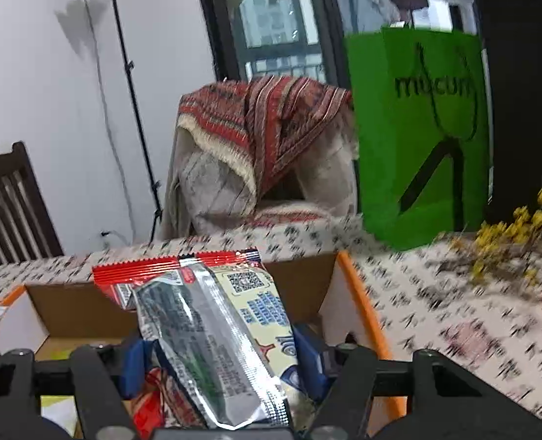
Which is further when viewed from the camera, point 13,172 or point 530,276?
point 13,172

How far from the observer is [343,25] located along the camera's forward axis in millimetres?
1673

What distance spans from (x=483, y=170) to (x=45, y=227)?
1154 millimetres

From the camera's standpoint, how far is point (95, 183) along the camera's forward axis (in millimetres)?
1508

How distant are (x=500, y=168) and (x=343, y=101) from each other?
674mm

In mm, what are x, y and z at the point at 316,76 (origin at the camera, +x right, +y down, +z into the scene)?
(266, -788, 1898)

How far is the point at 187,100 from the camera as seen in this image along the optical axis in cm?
107.6

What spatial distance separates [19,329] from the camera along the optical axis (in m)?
0.29

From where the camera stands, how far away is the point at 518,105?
0.37 metres

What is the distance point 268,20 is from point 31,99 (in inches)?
49.91

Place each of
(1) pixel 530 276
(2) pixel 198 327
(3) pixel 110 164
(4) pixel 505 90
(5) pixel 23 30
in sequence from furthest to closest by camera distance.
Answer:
(3) pixel 110 164, (5) pixel 23 30, (4) pixel 505 90, (1) pixel 530 276, (2) pixel 198 327

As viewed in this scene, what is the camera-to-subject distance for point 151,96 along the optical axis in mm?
1549

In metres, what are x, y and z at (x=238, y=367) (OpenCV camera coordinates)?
(-0.009, 0.045, 0.105)

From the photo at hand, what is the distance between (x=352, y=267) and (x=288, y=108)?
786 millimetres

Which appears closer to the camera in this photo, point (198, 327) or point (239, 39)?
point (198, 327)

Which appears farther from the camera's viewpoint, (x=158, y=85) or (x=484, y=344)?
(x=158, y=85)

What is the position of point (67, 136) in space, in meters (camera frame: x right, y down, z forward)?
(-0.824, -0.360, 1.312)

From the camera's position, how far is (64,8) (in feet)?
4.19

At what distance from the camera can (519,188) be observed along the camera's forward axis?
396 mm

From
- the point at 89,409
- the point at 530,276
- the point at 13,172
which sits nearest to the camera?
the point at 89,409

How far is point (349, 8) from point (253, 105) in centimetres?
172.9

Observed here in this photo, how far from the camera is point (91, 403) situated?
0.196 feet

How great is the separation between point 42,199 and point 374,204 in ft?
3.30
